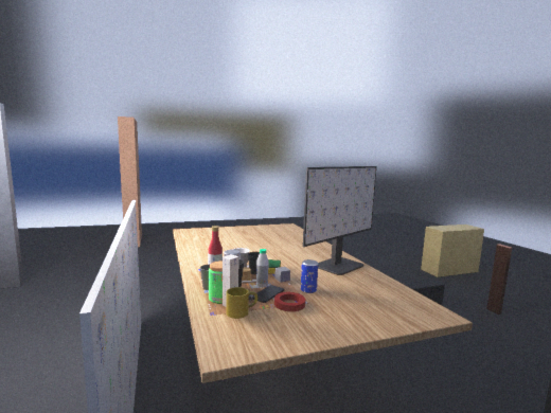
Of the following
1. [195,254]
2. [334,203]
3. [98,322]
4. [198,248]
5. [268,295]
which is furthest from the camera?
[198,248]

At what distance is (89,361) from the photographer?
2.346 feet

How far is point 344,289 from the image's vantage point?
1.361m

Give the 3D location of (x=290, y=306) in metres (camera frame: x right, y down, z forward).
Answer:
(0.054, 0.353, 1.152)

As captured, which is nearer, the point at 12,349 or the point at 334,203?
the point at 334,203

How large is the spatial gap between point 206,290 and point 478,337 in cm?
203.7

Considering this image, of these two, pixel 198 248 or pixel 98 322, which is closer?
pixel 98 322

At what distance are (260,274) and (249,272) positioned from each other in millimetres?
84

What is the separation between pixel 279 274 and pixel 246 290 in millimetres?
301

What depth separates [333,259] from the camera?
1630 mm

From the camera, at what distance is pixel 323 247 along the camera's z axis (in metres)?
1.966

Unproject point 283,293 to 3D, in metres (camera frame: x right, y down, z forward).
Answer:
(0.031, 0.333, 1.244)

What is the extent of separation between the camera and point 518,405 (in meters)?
1.670

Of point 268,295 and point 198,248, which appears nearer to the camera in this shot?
point 268,295

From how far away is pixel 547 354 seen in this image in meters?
2.119

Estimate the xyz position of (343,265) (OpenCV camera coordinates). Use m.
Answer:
(0.338, 0.293, 1.629)

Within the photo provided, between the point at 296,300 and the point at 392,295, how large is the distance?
396 mm

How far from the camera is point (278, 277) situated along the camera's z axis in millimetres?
1429

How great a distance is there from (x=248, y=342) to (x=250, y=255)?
1.947 feet

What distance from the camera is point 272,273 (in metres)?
1.510

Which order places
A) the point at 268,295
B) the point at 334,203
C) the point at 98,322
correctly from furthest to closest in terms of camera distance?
the point at 334,203
the point at 268,295
the point at 98,322

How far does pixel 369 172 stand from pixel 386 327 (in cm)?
86.2

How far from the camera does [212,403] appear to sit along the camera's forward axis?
1.605m
